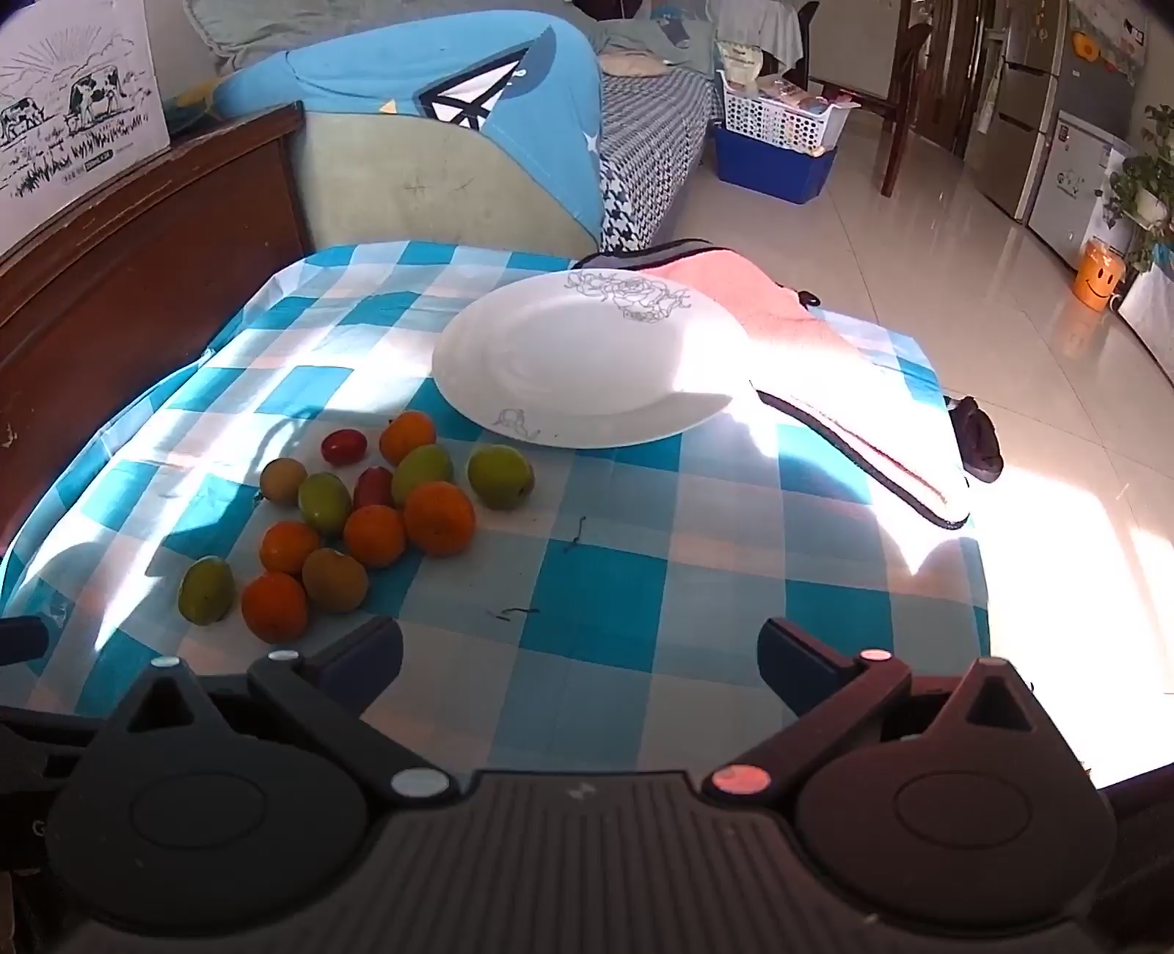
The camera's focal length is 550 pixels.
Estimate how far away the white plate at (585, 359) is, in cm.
35.0
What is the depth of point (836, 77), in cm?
287.9
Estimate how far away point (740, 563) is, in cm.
25.0
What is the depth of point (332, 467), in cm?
29.1
